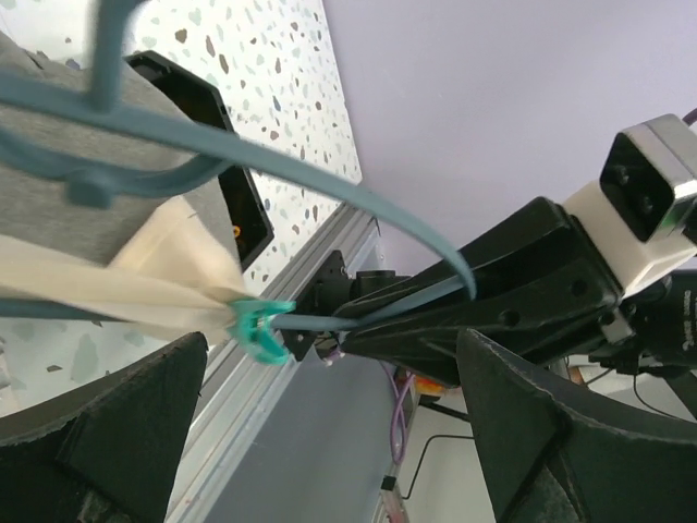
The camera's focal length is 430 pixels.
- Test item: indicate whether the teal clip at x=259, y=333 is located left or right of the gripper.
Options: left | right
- left
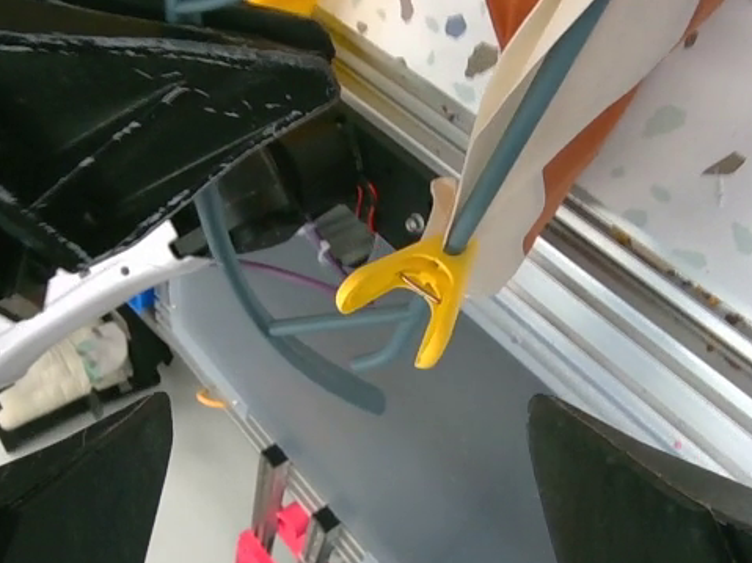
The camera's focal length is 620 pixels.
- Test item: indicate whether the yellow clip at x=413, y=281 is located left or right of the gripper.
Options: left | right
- right
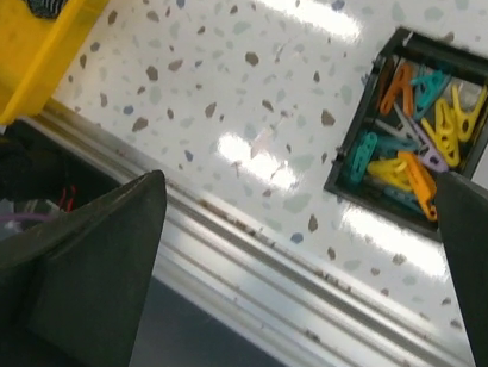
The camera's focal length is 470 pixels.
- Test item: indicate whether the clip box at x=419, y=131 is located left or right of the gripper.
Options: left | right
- right
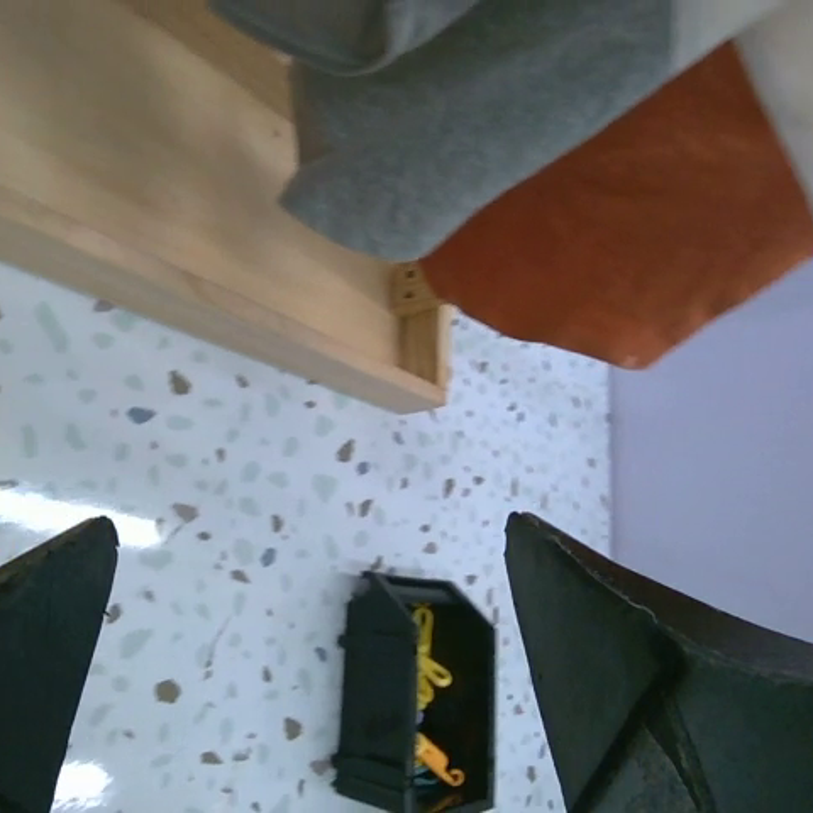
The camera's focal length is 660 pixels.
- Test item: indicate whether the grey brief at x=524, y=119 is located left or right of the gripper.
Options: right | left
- right
